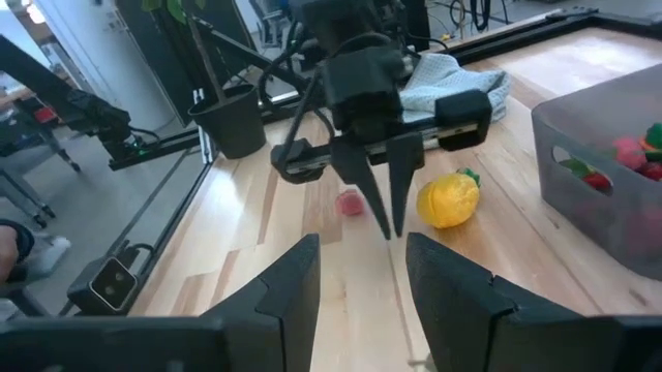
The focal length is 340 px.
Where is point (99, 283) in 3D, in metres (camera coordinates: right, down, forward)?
(-0.224, 0.092, 0.322)

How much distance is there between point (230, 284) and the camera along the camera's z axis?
33.4cm

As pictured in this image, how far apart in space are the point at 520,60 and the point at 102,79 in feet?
12.840

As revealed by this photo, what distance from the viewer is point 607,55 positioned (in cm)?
49.7

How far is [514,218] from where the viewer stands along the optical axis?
295 millimetres

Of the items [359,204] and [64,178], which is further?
[64,178]

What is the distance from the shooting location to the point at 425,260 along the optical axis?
8.8 centimetres

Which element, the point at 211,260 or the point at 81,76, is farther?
the point at 81,76

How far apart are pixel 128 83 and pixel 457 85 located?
386.5cm

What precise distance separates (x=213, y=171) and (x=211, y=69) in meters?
0.172

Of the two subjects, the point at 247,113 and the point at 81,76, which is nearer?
the point at 247,113

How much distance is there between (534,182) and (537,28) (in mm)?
488

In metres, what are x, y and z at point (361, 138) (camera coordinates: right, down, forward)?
(0.025, -0.042, 0.286)

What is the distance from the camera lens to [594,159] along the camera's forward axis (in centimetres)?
21.7

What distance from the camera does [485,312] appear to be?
0.061 meters

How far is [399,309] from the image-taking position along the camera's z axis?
25.6 cm

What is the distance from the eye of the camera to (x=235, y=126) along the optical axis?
0.553 m

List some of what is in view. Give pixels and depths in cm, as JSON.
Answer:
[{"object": "pink berry", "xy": [353, 203], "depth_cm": 35.6}]
